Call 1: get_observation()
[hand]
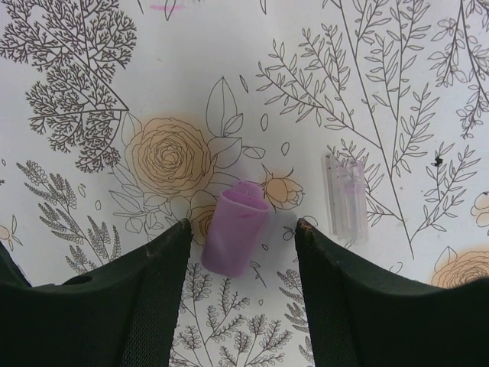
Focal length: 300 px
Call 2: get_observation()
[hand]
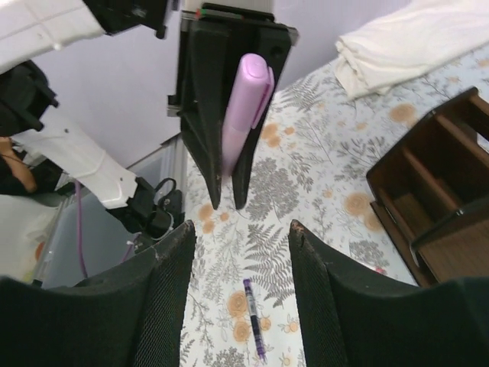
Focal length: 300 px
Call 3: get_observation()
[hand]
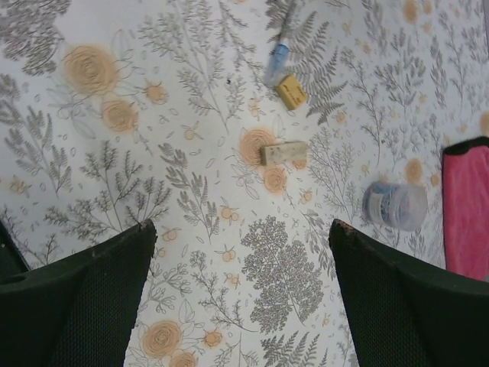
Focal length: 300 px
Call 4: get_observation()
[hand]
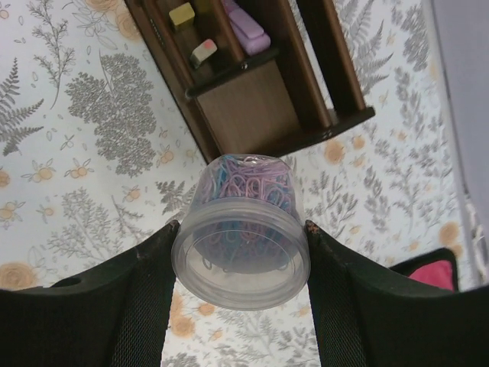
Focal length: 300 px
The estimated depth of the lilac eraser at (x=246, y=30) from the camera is twenty-five centimetres.
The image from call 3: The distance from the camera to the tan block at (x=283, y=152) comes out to thirty-three centimetres.
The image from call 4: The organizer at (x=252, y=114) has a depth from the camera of twenty-seven centimetres.
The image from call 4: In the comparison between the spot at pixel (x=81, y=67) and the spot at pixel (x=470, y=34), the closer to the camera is the spot at pixel (x=81, y=67).
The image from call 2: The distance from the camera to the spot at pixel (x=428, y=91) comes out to forty-nine centimetres.
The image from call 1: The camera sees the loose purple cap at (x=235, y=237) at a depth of fourteen centimetres.
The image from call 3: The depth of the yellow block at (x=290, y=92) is thirty-two centimetres.
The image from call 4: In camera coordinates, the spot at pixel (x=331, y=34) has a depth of twenty-four centimetres.
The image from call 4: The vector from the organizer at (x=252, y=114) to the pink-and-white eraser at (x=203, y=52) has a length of seven centimetres.
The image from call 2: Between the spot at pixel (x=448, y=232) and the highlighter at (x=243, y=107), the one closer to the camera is the highlighter at (x=243, y=107).
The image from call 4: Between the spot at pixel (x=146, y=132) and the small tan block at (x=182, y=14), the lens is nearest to the small tan block at (x=182, y=14).
